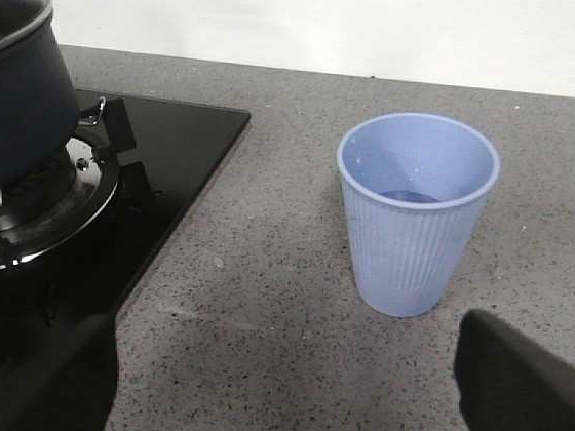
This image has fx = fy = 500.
Input: A list of the two items meant to run from right to left was accidentally written left to right. Which item heads that mistaken list, the metal-rimmed lid seen at (3,7) or the ribbed light blue cup seen at (420,171)? Format: JSON
Output: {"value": "the metal-rimmed lid"}
Input: Which of the metal-rimmed lid seen at (3,7) or the ribbed light blue cup seen at (420,171) would come nearer the other if slid leftward in the camera's view? Format: JSON
Output: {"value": "the ribbed light blue cup"}
